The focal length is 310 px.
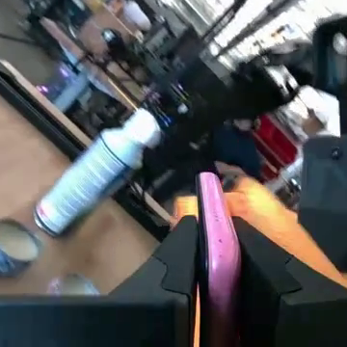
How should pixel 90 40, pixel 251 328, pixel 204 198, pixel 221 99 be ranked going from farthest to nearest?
pixel 90 40 → pixel 221 99 → pixel 204 198 → pixel 251 328

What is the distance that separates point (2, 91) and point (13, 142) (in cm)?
15.5

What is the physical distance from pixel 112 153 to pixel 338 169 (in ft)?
0.99

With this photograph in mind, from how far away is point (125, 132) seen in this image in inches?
16.28

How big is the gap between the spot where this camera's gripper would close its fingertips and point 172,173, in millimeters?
518

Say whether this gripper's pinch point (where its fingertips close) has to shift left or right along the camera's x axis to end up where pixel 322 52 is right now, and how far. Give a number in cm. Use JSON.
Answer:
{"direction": "right", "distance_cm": 6.4}

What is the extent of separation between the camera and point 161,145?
60.6cm

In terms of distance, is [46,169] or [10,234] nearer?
[10,234]

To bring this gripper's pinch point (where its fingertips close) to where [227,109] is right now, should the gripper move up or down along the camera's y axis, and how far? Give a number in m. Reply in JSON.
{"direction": "up", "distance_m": 0.124}

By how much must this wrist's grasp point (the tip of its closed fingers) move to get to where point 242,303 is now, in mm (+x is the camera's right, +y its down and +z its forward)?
(6, 14, -29)

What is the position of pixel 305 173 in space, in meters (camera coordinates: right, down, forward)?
(0.066, 0.000, 0.156)

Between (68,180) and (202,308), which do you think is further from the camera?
(68,180)

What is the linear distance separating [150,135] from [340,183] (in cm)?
29.5

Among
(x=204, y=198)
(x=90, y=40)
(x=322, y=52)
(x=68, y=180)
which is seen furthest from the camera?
(x=90, y=40)

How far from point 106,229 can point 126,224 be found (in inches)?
3.16

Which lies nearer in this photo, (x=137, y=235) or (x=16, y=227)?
(x=16, y=227)

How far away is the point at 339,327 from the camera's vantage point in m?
0.04

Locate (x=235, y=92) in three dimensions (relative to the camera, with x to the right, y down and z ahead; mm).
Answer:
(98, -126, 489)

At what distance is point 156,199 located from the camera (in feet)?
2.35

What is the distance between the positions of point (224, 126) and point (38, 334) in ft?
1.69

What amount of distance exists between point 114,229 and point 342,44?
504 mm

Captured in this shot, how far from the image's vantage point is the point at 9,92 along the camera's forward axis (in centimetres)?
62.9

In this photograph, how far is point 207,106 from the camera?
0.53 meters

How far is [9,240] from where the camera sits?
33.4cm

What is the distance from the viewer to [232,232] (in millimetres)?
87

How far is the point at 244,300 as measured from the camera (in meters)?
0.08

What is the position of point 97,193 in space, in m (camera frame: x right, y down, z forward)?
(-0.103, 0.027, 0.424)
